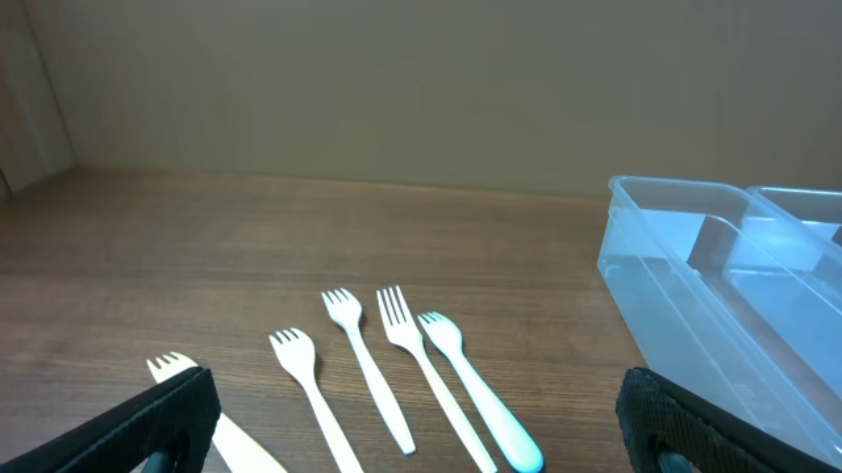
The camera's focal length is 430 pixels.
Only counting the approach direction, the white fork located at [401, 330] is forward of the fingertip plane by 21.3 cm.
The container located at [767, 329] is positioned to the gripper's right.
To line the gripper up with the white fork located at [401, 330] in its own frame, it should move 1.6 cm left and 15.2 cm down.
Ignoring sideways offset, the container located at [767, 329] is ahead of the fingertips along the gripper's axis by 24.0 cm.
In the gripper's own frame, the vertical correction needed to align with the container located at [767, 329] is 17.3 cm down.
